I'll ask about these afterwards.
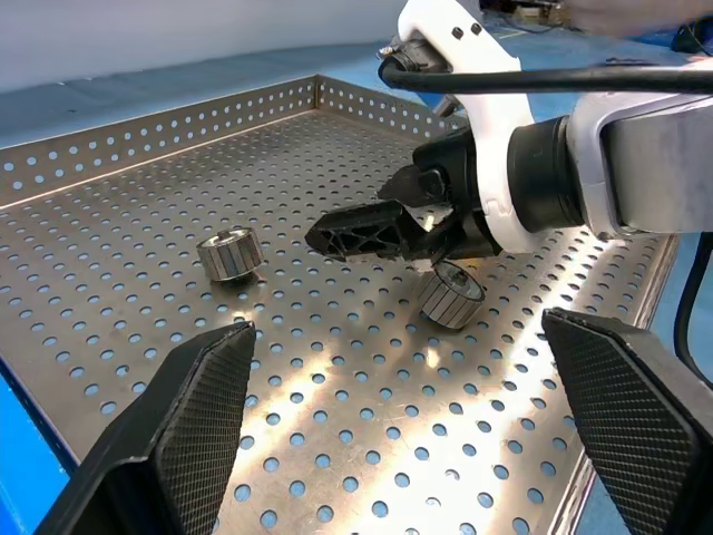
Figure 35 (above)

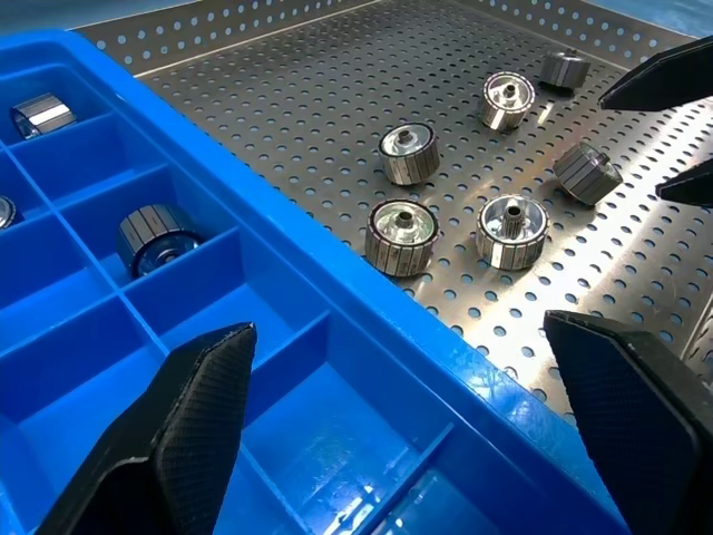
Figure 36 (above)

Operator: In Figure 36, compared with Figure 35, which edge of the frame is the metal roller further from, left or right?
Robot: left
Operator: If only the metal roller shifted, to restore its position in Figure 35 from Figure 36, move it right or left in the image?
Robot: left
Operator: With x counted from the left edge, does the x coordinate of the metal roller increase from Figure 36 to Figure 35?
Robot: no
